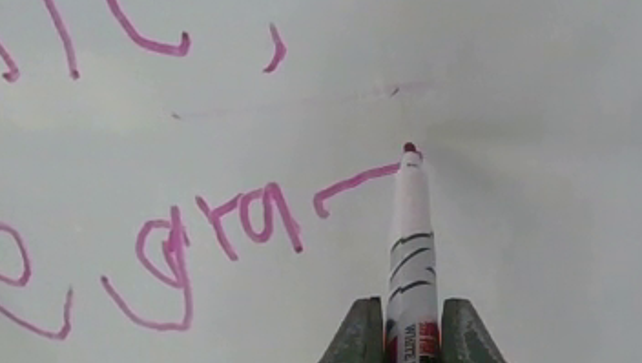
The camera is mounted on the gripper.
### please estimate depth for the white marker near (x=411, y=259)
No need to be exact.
Approximately 15 centimetres.

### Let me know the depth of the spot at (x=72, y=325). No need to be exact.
Approximately 28 centimetres.

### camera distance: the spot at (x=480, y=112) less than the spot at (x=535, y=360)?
Yes.

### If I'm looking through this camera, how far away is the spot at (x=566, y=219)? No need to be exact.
Approximately 21 centimetres.

